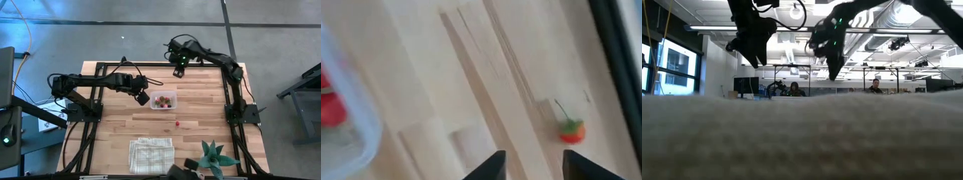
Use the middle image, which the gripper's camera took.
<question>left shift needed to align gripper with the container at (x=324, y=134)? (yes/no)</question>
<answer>Yes</answer>
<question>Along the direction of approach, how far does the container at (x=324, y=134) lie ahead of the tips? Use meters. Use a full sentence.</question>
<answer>Moving straight along its axis, the tool tip reaches the level of the container at (x=324, y=134) after 0.118 m.</answer>
